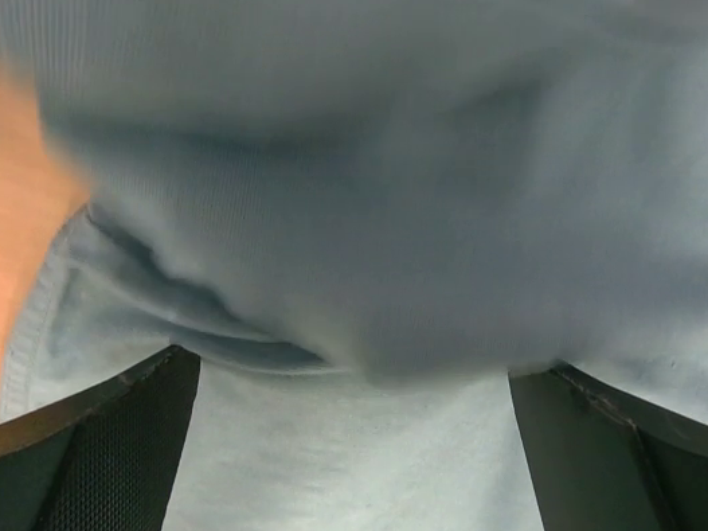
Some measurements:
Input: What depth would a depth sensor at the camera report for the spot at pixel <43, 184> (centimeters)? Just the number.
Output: 13.6
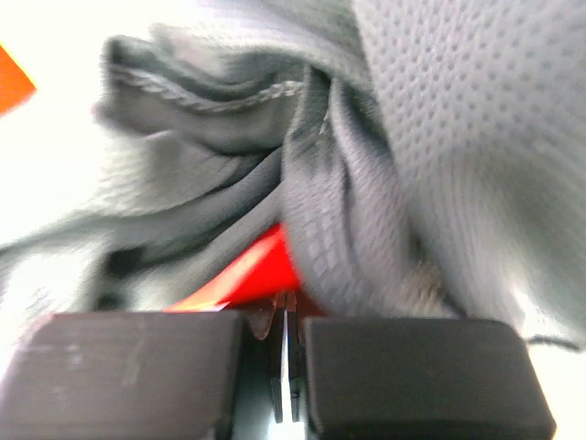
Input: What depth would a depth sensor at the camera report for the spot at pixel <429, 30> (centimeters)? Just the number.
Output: 4.0
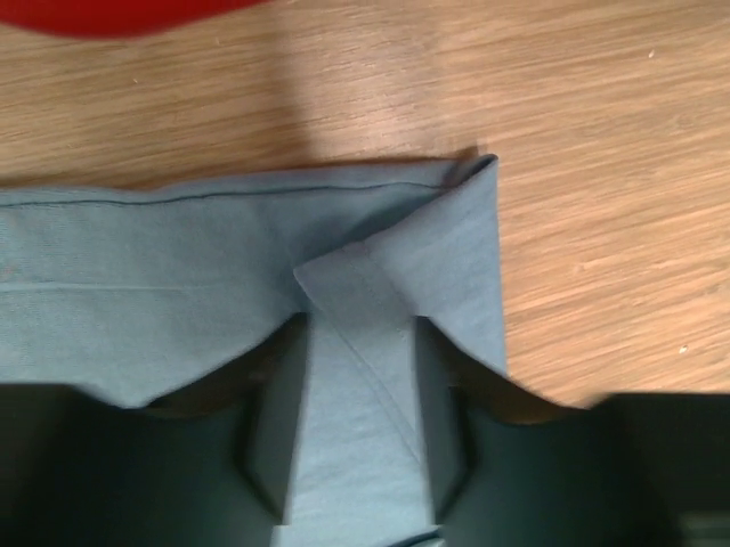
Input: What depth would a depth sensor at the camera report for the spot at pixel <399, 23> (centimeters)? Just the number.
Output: 11.8
